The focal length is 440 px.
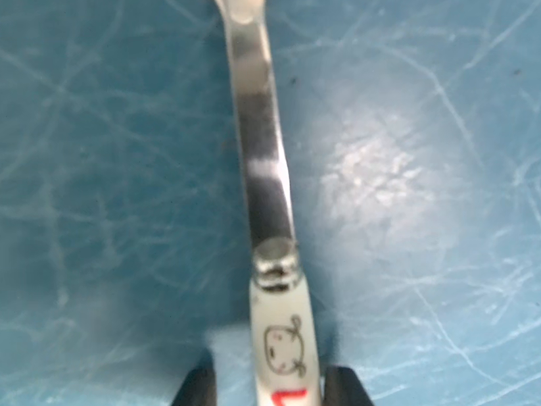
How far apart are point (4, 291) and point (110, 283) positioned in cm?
1.8

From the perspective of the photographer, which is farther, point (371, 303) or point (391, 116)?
point (371, 303)

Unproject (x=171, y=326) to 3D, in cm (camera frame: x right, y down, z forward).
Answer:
(-2.0, 2.2, 9.2)

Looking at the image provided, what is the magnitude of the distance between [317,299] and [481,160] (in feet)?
0.134

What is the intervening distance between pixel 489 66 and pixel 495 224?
33 mm

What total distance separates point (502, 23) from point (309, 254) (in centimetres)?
5.1

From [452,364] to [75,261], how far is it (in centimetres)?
8.8

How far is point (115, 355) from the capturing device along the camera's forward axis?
3.73 inches

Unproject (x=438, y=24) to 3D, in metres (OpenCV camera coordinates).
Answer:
(0.027, -0.026, 0.067)

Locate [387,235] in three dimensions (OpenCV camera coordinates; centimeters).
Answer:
(2.3, 0.5, 8.8)

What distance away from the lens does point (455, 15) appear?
6.6cm

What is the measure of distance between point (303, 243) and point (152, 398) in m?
0.049

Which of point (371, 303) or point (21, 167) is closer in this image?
point (21, 167)

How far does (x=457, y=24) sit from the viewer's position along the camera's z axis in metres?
0.067

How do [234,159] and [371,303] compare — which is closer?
[234,159]

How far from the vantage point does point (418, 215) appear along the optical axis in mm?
86

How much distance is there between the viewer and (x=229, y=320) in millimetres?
94

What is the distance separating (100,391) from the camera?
0.327 feet

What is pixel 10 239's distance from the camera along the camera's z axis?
7.7 centimetres

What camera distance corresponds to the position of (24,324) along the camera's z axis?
3.43 inches

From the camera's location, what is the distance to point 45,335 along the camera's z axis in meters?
0.089
